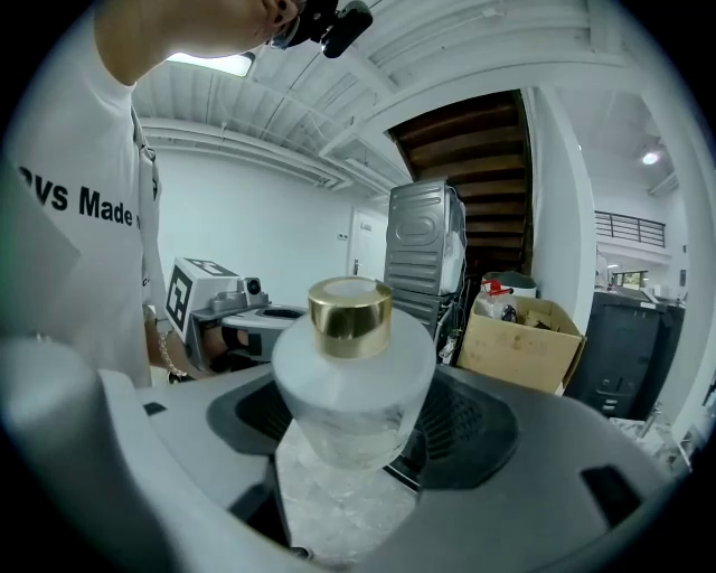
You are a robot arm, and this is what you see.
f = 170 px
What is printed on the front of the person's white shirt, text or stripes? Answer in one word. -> Text
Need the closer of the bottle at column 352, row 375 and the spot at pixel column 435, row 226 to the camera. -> That's the bottle at column 352, row 375.
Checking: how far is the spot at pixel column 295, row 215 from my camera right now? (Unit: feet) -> The spot at pixel column 295, row 215 sits about 7.3ft away.
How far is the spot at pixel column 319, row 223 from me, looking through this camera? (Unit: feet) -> It's roughly 8.1ft from the lens.
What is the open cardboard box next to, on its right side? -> It is next to a dark grey bin-like container.
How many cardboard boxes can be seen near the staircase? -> There is one cardboard box.
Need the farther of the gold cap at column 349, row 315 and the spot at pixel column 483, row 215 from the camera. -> That would be the spot at pixel column 483, row 215.
